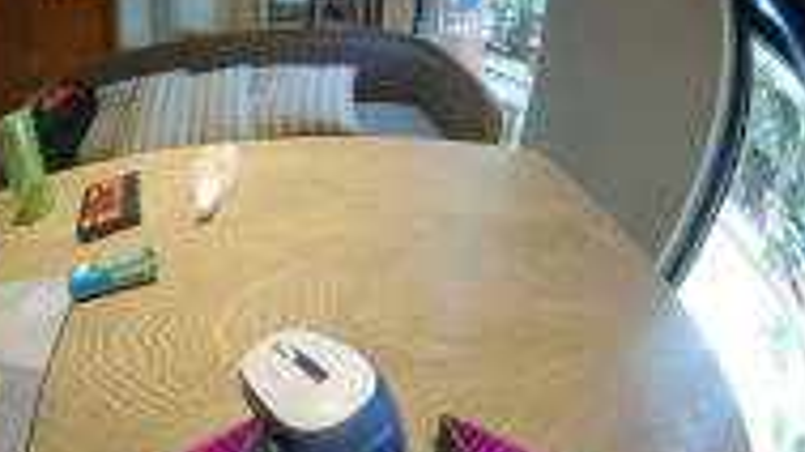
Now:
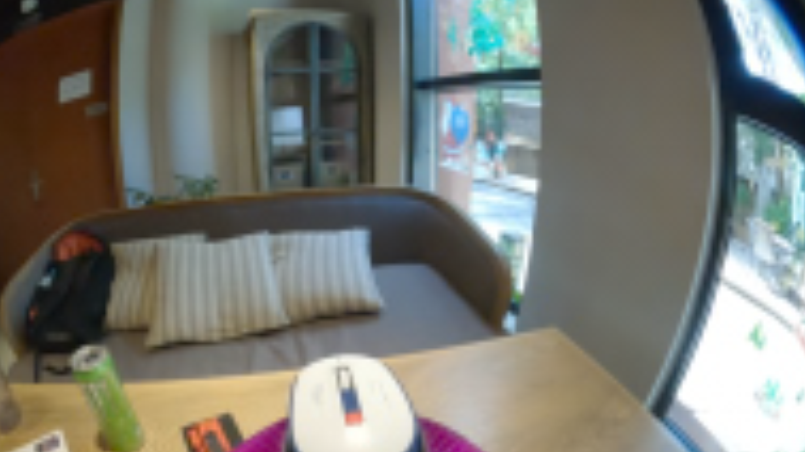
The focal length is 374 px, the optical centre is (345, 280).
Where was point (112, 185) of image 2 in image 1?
[110, 48]
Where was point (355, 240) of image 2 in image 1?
[339, 75]
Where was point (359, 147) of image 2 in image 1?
[367, 9]
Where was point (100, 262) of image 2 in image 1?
[81, 105]
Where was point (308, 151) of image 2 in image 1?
[312, 8]
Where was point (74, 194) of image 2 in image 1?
[72, 63]
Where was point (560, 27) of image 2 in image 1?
out of view
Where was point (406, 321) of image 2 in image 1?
hidden
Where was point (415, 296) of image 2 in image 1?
[395, 130]
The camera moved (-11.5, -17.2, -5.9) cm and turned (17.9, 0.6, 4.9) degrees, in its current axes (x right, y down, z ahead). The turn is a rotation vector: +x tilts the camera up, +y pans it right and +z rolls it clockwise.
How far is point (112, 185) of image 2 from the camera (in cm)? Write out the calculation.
In image 1: (110, 48)
Lens distortion: too large to triangulate
Depth by eye ~ 253.5 cm
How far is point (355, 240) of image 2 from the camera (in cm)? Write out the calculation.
In image 1: (339, 75)
Lens distortion: too large to triangulate
Depth by eye ~ 138.1 cm
